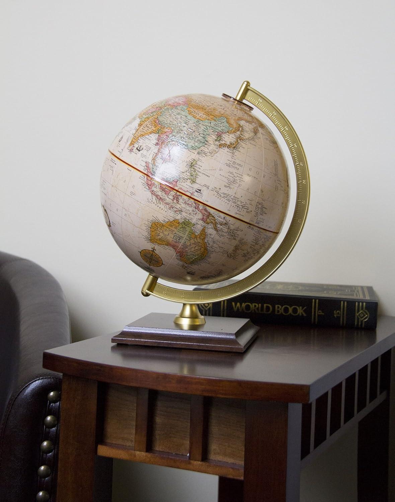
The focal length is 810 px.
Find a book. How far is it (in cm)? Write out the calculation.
Position in the image: (299, 305)
Edges: (200, 304), (376, 307)
Size in pixels = √((376 − 200)² + (307 − 304)²) = 176 px
True size ≈ 31.9 cm
Depth = focal length × true size ÷ size in pixels = 810 × 31.9 ÷ 176 = 146.8 cm
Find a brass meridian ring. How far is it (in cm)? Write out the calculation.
Position in the image: (290, 232)
Edges: (211, 302), (295, 133)
Size in pixels = √((295 − 211)² + (302 − 133)²) = 189 px
True size ≈ 30.3 cm
Depth = focal length × true size ÷ size in pixels = 810 × 30.3 ÷ 189 = 129.9 cm
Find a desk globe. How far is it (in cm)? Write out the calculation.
Position in the image: (201, 207)
Edges: (182, 346), (217, 97)
Size in pixels = √((217 − 182)² + (346 − 97)²) = 251 px
True size ≈ 37.7 cm
Depth = focal length × true size ÷ size in pixels = 810 × 37.7 ÷ 251 = 121.7 cm
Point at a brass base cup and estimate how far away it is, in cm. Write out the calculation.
Position in the image: (189, 316)
Edges: (174, 318), (202, 315)
Size in pixels = √((202 − 174)² + (318 − 315)²) = 28 px
True size ≈ 4.5 cm
Depth = focal length × true size ÷ size in pixels = 810 × 4.5 ÷ 28 = 130.2 cm
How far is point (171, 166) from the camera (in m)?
1.175
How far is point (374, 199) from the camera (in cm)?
166.6
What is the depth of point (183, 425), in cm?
115.2
